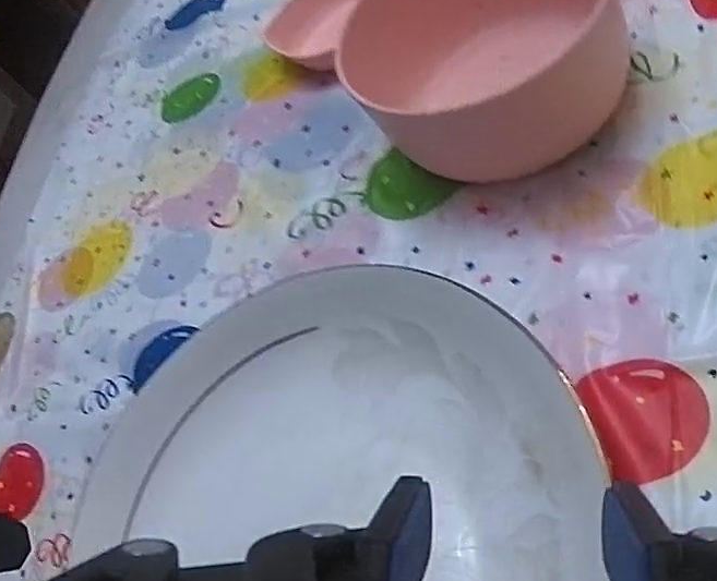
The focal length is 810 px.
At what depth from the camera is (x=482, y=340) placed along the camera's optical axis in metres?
0.241

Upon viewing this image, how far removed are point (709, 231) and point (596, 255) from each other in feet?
0.132

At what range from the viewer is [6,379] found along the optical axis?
410mm

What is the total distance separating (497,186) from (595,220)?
0.149 ft

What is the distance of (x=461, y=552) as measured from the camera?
0.237m

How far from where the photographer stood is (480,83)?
0.341m

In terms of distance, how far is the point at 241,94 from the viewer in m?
0.433

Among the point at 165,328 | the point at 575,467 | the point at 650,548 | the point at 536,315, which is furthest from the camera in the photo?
the point at 165,328

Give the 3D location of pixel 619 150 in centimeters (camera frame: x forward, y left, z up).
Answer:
(28.8, -9.5, 5.2)

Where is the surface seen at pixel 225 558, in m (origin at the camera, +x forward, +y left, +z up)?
(0.275, 0.049, -0.093)

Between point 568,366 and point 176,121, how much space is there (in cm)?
28.9

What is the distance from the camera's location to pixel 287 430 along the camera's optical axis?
11.36 inches

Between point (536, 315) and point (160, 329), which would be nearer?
point (536, 315)

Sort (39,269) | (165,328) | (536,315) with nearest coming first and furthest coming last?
(536,315) → (165,328) → (39,269)

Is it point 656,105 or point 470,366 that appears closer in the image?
point 470,366

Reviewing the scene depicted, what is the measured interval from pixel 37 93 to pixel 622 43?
2448 mm

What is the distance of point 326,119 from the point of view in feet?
1.259

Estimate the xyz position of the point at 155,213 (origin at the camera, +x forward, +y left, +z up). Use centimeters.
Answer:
(42.0, 10.8, 4.0)

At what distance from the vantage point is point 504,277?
0.284m

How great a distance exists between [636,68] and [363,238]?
13.0cm

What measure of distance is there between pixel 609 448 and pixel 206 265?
21.1cm

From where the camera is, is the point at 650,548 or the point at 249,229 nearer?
the point at 650,548

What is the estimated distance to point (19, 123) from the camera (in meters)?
2.264
